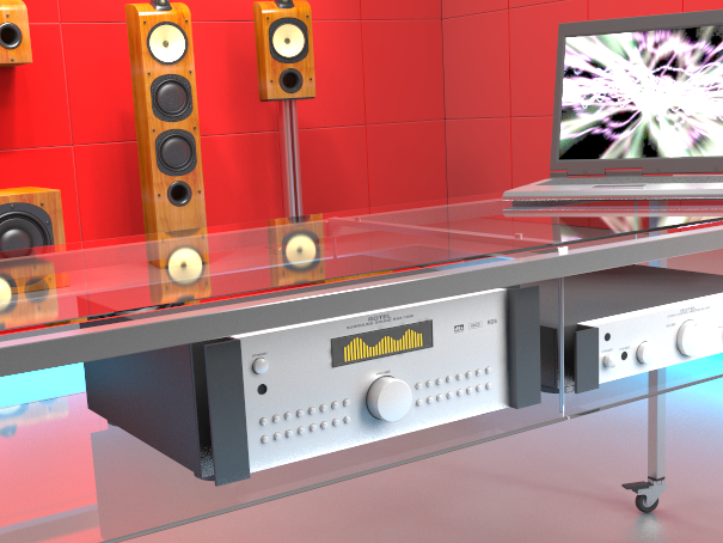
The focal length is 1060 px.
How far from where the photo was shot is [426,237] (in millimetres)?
1316

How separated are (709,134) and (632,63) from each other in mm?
181

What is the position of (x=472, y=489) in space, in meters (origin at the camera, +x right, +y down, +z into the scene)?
(0.25, 0.49, 2.36)

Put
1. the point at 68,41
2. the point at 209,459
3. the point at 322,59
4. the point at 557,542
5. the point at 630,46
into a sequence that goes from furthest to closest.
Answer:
the point at 322,59 > the point at 68,41 > the point at 557,542 > the point at 630,46 > the point at 209,459

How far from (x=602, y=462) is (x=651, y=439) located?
351 mm

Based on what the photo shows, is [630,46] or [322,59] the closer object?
[630,46]

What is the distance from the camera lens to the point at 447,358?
1.19 meters

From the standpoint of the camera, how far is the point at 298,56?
14.4ft

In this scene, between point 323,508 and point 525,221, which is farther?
point 323,508

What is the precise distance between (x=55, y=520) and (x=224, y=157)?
12.9 ft

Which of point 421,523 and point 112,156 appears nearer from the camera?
point 421,523

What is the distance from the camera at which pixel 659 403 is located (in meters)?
2.15

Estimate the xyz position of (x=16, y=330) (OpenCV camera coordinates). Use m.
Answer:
(-0.29, 0.05, 0.87)

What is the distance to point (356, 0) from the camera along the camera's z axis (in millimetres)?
5171

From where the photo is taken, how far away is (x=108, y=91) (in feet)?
14.8

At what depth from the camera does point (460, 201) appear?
1.75 meters

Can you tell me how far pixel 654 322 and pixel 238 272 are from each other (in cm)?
58

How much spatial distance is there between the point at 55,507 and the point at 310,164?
13.6 feet

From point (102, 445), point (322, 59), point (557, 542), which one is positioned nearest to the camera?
point (102, 445)

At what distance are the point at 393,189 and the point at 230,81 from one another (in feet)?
3.46

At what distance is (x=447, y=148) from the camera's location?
5.56 metres

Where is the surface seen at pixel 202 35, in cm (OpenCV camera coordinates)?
(-71, -105, 473)

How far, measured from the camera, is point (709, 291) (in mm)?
1506
